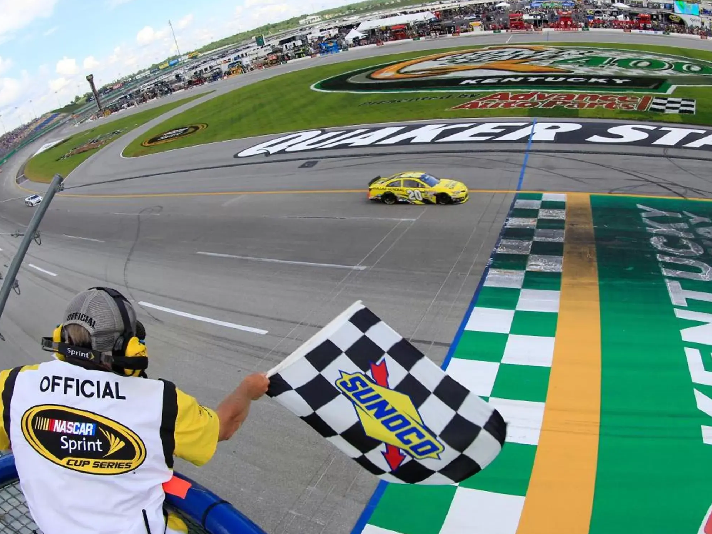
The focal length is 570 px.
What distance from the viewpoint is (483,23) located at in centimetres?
5886

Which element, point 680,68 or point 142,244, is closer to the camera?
point 142,244

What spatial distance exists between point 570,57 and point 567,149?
19.8 m

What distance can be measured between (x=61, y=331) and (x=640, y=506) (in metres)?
7.21

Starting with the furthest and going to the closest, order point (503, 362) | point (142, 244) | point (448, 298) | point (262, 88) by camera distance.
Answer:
point (262, 88), point (142, 244), point (448, 298), point (503, 362)

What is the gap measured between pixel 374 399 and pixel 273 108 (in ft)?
124

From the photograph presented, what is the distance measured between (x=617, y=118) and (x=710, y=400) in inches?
754

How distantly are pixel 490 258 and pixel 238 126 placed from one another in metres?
26.3

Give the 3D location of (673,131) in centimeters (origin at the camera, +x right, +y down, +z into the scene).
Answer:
(1287, -549, 2265)

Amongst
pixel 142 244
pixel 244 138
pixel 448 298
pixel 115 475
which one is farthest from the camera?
pixel 244 138

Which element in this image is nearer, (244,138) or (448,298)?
(448,298)

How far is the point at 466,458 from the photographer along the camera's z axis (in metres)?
3.15

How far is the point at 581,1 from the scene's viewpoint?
235 ft

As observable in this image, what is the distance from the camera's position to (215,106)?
45623 millimetres

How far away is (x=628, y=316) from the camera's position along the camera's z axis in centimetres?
1092

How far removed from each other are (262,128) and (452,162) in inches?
629

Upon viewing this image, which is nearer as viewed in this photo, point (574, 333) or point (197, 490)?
point (197, 490)

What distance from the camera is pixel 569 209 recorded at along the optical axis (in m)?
16.4

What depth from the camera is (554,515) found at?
7.01 meters

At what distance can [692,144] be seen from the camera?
69.5 feet

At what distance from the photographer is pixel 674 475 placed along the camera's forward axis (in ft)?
24.2

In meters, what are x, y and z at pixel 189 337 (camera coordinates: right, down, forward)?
(-3.56, 1.50, 12.56)

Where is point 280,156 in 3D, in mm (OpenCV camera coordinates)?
(-3588, -5268, 27337)
